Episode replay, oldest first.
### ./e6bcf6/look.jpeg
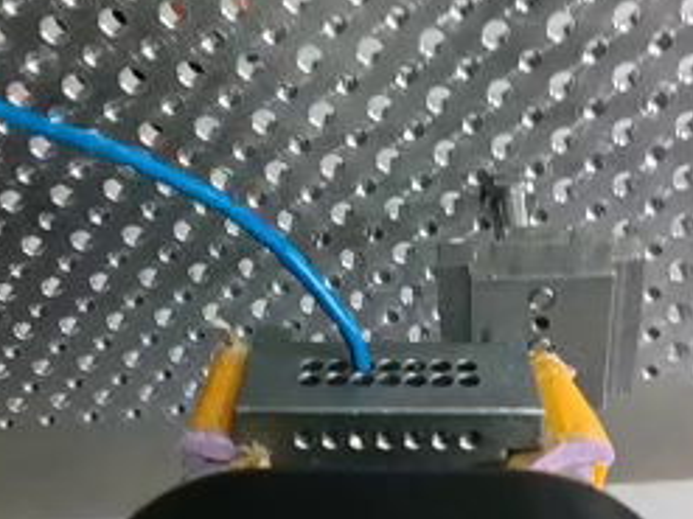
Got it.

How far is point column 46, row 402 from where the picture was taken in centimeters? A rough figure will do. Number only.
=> 37
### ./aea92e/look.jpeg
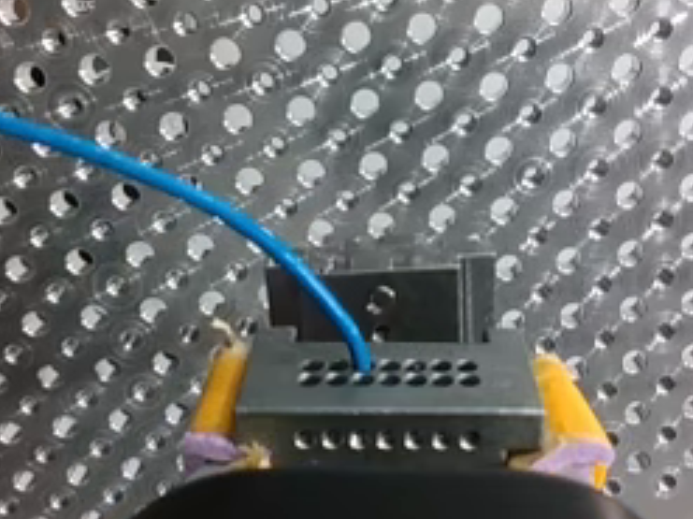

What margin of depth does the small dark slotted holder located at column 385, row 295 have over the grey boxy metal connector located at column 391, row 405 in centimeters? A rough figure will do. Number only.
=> 3
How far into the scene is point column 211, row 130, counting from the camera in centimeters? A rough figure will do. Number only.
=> 26
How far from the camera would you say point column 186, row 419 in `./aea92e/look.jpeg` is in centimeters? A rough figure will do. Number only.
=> 29
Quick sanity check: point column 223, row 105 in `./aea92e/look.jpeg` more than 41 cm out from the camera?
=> No
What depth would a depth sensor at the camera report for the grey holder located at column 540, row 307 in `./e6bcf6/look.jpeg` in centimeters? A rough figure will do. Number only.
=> 18
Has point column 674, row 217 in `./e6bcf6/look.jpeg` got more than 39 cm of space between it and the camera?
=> No
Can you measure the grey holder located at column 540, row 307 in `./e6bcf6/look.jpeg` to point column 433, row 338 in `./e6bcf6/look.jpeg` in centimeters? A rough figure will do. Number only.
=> 15
